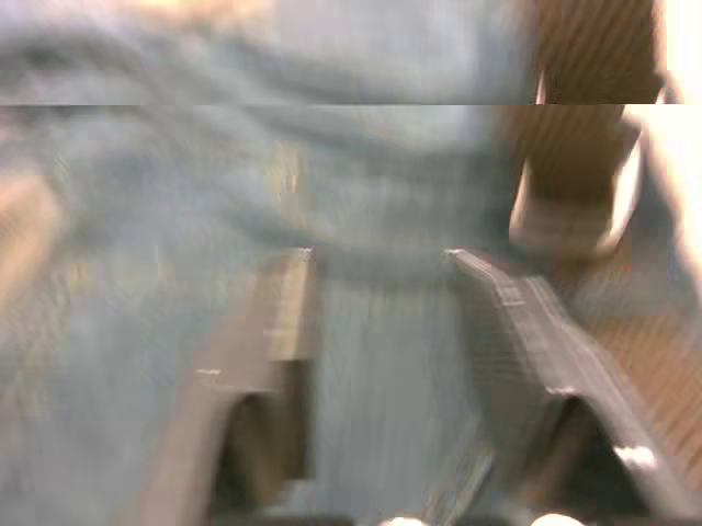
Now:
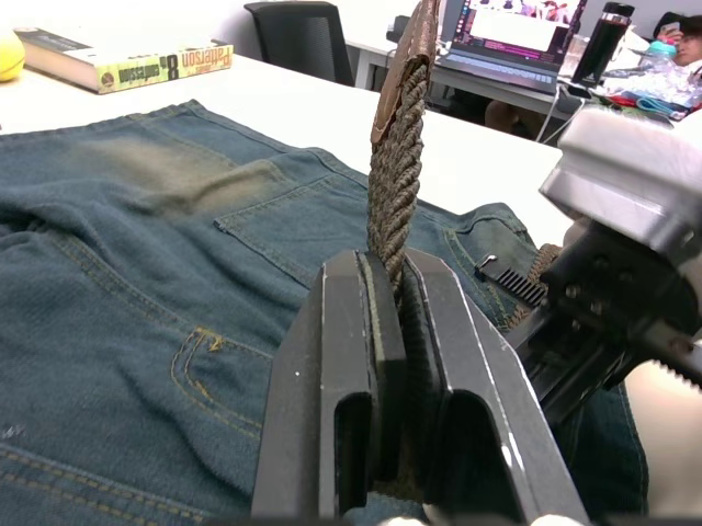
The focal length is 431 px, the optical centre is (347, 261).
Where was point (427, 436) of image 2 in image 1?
on the gripper
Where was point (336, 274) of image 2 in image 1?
moved
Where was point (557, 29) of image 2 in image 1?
out of view
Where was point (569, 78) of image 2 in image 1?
out of view
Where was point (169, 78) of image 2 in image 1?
out of view
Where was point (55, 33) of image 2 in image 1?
out of view
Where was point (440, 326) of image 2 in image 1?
moved
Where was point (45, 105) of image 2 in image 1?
out of view
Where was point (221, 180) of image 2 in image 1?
out of view
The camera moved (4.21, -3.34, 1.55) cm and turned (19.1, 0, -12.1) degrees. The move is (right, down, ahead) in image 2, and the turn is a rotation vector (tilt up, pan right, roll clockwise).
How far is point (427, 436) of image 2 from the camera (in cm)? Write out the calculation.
Same point in image 1: it moves with the camera, so can't triangulate
Estimated depth ~ 6.0 cm
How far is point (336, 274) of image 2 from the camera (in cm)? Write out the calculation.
Same point in image 1: it moved, so can't triangulate
Estimated depth ~ 7.5 cm
